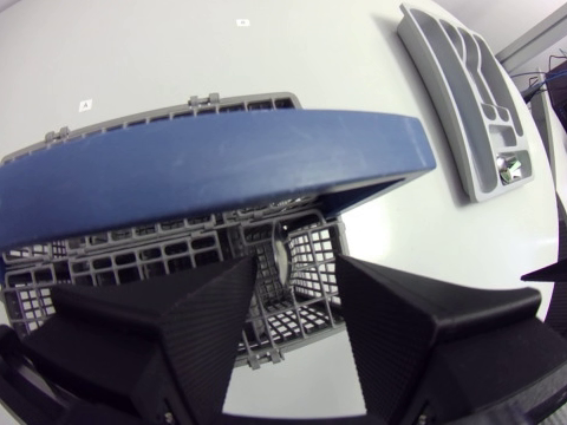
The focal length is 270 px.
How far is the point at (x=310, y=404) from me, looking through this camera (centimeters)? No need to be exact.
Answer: 24
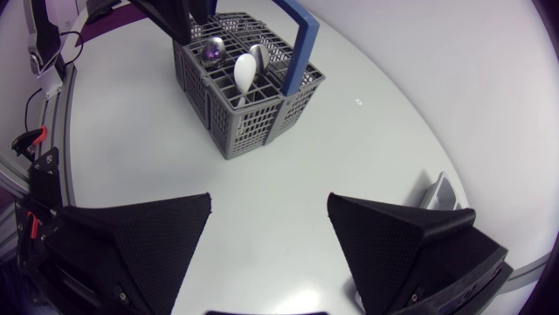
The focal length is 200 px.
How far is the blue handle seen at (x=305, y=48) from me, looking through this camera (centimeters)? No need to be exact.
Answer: 17
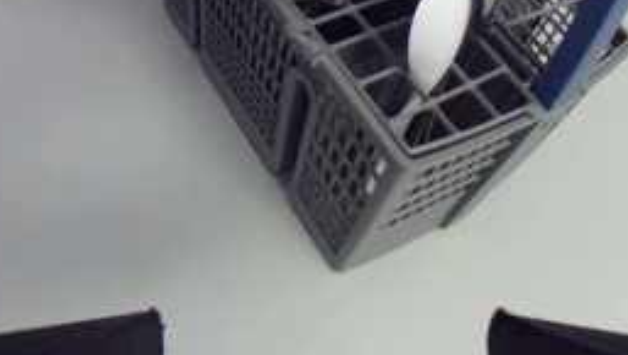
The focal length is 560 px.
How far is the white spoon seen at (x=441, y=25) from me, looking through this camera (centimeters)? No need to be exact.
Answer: 17
